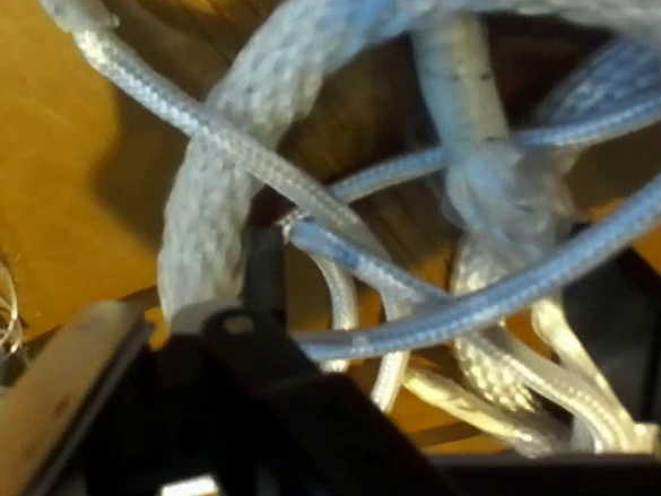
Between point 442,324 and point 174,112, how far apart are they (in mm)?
63

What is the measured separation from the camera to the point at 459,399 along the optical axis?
206 millimetres

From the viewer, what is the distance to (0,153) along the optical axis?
0.184 metres

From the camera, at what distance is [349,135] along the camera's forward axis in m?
0.178

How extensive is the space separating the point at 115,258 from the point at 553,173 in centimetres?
10.4

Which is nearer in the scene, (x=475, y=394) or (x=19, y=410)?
(x=19, y=410)

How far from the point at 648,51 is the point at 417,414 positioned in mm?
113

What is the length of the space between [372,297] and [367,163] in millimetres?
35

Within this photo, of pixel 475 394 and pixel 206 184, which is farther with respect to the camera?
pixel 475 394

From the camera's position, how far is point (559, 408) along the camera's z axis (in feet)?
0.680

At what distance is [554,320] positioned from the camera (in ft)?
0.608

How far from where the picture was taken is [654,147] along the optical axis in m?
0.178

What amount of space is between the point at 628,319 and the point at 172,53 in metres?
0.101

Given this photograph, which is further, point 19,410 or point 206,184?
point 206,184

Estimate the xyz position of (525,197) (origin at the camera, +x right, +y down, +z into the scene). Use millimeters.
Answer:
(36, -10, 156)

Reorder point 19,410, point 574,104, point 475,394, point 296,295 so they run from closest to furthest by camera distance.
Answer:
point 19,410 → point 296,295 → point 574,104 → point 475,394

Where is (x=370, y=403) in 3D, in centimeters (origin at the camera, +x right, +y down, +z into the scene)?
(0.5, 1.9, 10.2)

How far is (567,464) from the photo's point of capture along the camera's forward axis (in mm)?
105

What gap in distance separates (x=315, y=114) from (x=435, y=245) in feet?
0.142

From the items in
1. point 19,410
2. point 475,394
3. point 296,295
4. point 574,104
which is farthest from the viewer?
point 475,394

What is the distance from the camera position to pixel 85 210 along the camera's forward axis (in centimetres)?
19.2

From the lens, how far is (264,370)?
0.113 metres

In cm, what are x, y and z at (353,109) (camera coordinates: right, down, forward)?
(0.5, -3.0, 17.4)
